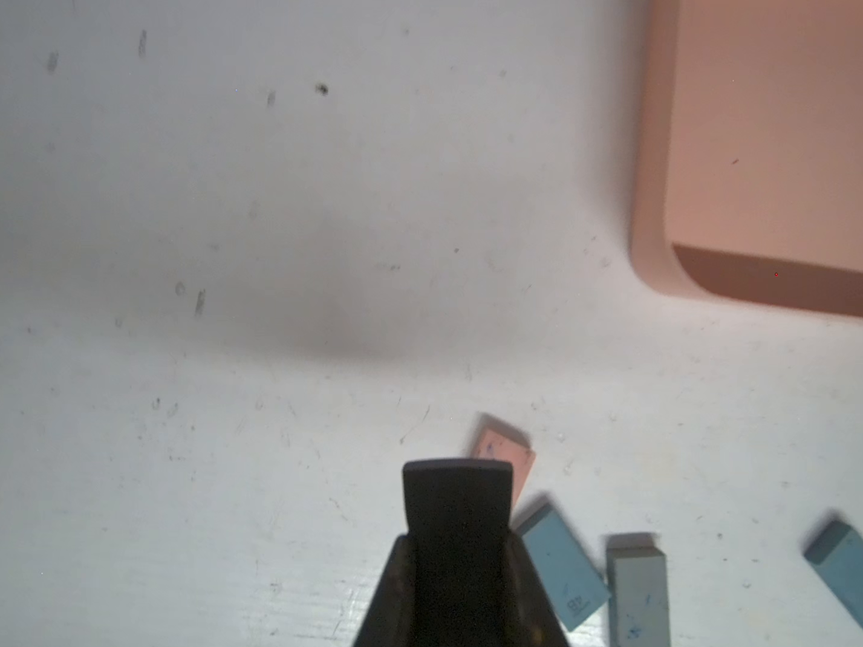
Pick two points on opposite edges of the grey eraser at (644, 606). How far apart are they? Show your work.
Actual size: about 2.7 cm
Edges: (609, 608), (668, 605)
Size in pixels = sqrt((668 - 609)^2 + (608 - 605)^2) = 59 px
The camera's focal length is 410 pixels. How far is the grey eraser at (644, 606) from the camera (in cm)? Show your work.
Distance = focal length * actual size / size in pixels = 410 * 2.7 / 59 = 18.8 cm
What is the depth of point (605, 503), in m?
0.191
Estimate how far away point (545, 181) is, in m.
0.200
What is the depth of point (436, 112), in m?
0.198
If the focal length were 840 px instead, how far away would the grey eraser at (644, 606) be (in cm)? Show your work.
Distance = focal length * actual size / size in pixels = 840 * 2.7 / 59 = 38.4 cm
